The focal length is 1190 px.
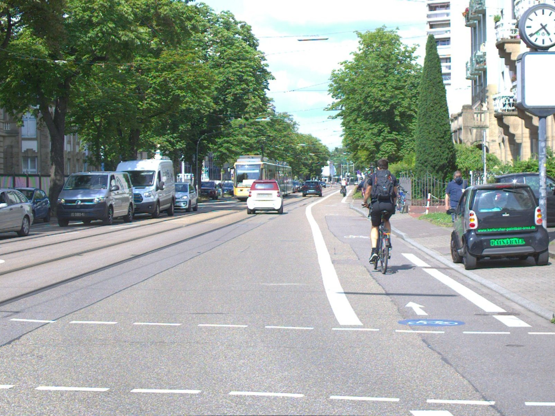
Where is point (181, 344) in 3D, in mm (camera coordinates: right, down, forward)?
(-889, 1257, 10995)

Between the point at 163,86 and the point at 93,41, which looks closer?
the point at 93,41

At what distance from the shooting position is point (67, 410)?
7762 mm

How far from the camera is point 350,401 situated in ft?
26.8

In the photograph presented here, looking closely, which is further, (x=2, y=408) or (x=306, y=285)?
(x=306, y=285)

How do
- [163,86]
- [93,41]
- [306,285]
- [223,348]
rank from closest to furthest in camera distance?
1. [223,348]
2. [306,285]
3. [93,41]
4. [163,86]

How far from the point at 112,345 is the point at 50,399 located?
290cm

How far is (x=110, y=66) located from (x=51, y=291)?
48.1m

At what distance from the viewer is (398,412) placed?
7.91 meters

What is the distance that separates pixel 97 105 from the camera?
6241 cm

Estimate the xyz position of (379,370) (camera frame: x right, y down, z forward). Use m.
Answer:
(0.83, 1.31, 9.69)

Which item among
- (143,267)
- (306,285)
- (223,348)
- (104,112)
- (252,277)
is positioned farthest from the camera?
(104,112)

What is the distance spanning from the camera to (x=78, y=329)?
39.9 ft

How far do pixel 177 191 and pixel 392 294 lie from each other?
117ft

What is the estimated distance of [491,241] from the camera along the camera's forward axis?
21462 mm

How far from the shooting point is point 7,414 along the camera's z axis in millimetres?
7671

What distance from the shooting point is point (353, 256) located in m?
24.1

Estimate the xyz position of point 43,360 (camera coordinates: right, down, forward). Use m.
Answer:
(-1.99, 1.29, 10.06)

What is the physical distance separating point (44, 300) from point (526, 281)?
7426mm

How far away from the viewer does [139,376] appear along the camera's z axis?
30.2ft

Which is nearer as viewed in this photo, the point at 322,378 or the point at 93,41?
the point at 322,378

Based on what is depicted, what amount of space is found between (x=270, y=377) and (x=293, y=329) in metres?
3.01

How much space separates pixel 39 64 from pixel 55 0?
8867 millimetres
